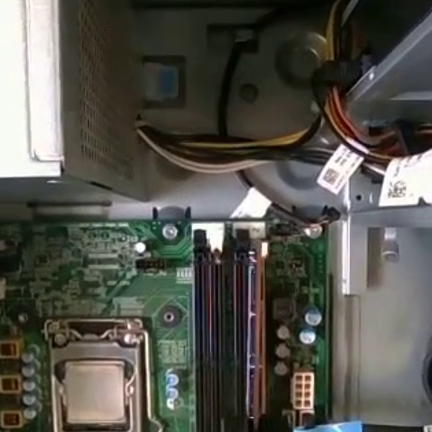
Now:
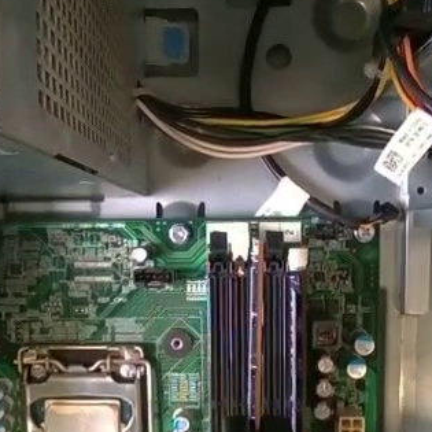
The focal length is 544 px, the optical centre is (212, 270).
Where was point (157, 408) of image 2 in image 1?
[153, 367]
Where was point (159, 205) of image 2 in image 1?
[155, 209]
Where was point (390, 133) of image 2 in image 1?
[330, 154]
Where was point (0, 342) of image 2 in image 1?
[30, 316]
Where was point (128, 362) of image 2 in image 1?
[130, 332]
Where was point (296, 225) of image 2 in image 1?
[261, 224]
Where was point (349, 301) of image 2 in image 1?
[302, 283]
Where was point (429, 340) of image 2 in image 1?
[369, 316]
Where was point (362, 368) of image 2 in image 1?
[312, 335]
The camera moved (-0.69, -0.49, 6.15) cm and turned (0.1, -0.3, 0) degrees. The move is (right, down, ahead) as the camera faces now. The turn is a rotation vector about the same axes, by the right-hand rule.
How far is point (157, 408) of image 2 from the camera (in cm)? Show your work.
Match in image 1: (153, 367)
Lens distortion: small
Without the rotation = (153, 367) rotated by (-0.1, 0.3, 0) degrees = (156, 368)
Parallax in y = 368 - 408 = -40 px
Pixels from centre = 368 - 270 = 98 px
Depth = (focal length * move down - pixels from centre * move ahead) / parallax = (544 * (-0.49) - 98 * 6.15) / (-40) = (-266.56 - 602.7) / (-40) = -869.26 / (-40) = 21.7 cm
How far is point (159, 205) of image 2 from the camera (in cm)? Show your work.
Match in image 1: (155, 209)
Lens distortion: small
Without the rotation = (155, 209) rotated by (-0.1, 0.3, 0) degrees = (158, 210)
Parallax in y = 210 - 205 = 5 px, too small to triangulate
Estimated depth ~ 22.1 cm
